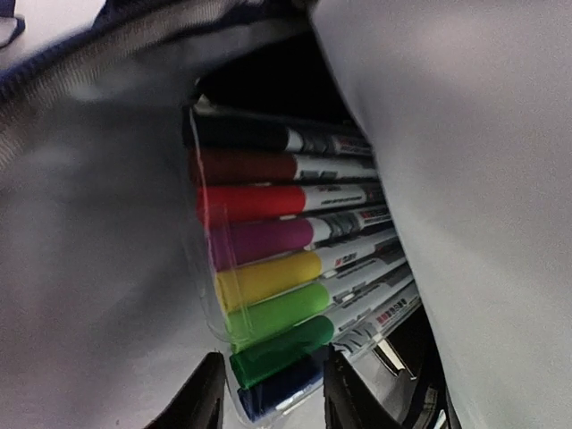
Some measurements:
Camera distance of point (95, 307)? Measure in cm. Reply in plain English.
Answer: Somewhere near 13.9 centimetres.
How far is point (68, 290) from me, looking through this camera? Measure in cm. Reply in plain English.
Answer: I'd estimate 13.1 centimetres.
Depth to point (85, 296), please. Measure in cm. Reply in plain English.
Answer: 13.7 centimetres, roughly.
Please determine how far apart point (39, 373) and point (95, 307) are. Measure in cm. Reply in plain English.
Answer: It comes to 5.1 centimetres.
